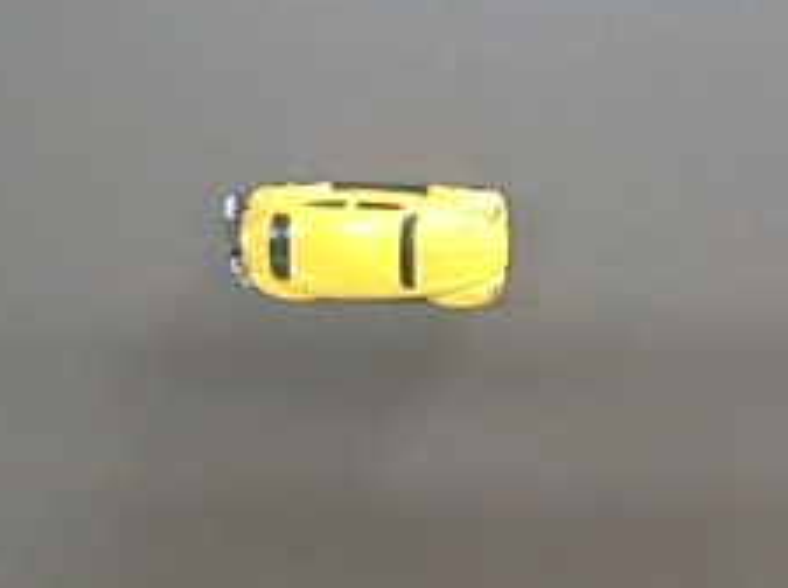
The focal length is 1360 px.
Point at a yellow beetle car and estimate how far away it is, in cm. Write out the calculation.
Location: (309, 239)
Edge pixels: (228, 238), (508, 248)
Size in pixels = √((508 − 228)² + (248 − 238)²) = 280 px
True size ≈ 11.1 cm
Distance = focal length × true size ÷ size in pixels = 1360 × 11.1 ÷ 280 = 53.9 cm
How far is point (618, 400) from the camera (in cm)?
56.6
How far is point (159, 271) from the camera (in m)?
0.563
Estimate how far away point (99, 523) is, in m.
0.579
